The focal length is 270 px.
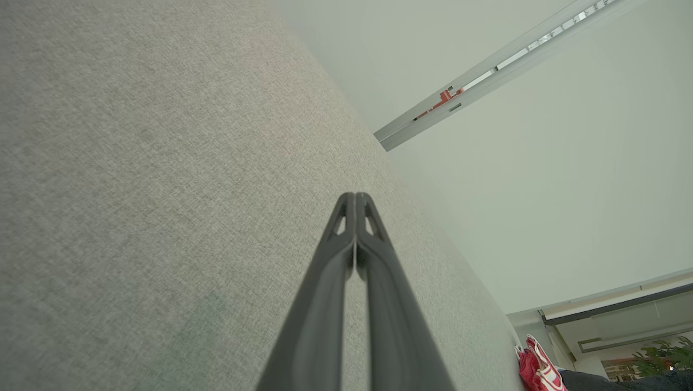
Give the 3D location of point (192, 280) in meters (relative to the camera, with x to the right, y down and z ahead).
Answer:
(-0.084, 0.052, 0.142)

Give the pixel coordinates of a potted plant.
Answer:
(662, 354)

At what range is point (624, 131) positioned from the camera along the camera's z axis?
65.7 centimetres

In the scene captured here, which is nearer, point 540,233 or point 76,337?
point 76,337

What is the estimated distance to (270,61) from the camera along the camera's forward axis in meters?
0.29

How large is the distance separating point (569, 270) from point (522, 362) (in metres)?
0.64

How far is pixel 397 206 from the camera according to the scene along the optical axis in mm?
363

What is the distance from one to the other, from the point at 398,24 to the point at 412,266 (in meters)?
0.58

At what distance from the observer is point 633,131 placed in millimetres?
652

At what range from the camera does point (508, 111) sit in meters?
0.69

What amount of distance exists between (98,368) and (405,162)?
80.1cm

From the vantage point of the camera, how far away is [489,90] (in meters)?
0.67

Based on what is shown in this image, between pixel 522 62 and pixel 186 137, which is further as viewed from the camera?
pixel 522 62

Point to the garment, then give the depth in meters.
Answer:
(538,368), 0.477 meters

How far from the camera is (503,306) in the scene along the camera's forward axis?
112.2cm

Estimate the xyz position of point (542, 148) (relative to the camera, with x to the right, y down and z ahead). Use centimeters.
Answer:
(54.8, -10.5, 72.5)

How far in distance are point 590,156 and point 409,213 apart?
2.225 ft

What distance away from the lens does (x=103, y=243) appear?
12.0 cm

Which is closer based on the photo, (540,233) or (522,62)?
(522,62)
